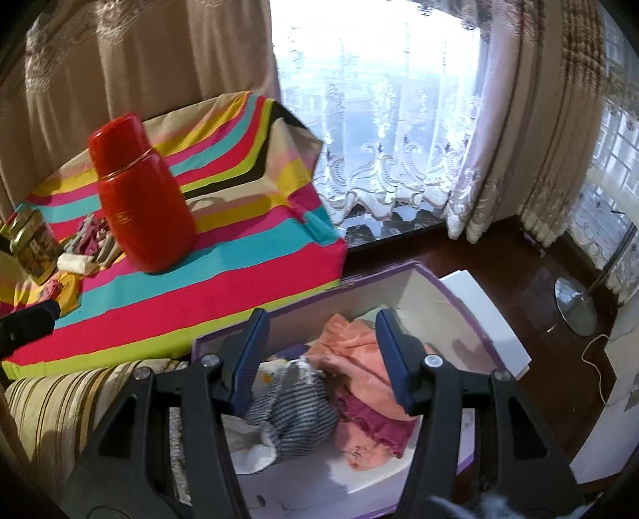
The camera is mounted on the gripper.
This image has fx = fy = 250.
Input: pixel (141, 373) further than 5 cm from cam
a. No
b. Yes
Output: b
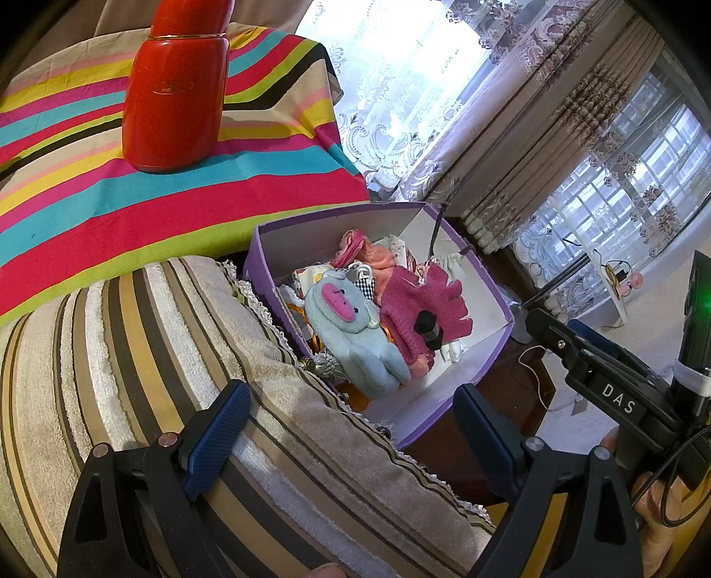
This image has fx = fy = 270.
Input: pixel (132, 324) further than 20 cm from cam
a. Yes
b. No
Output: b
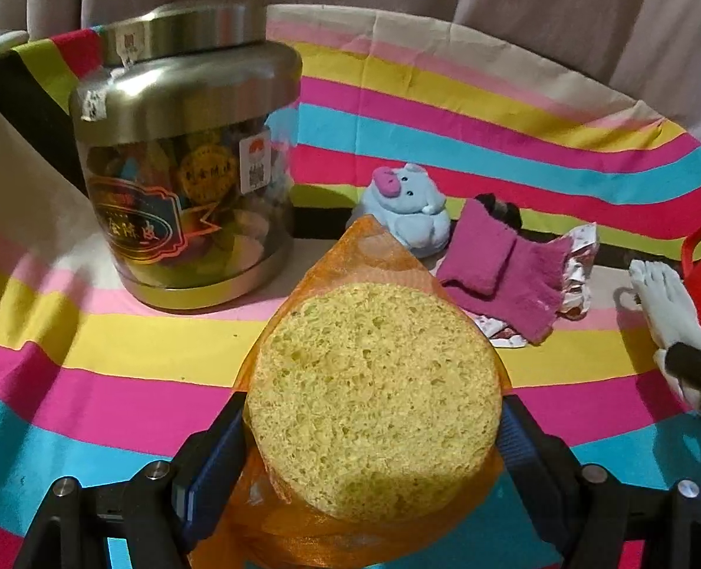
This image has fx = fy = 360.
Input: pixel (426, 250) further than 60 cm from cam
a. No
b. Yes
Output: a
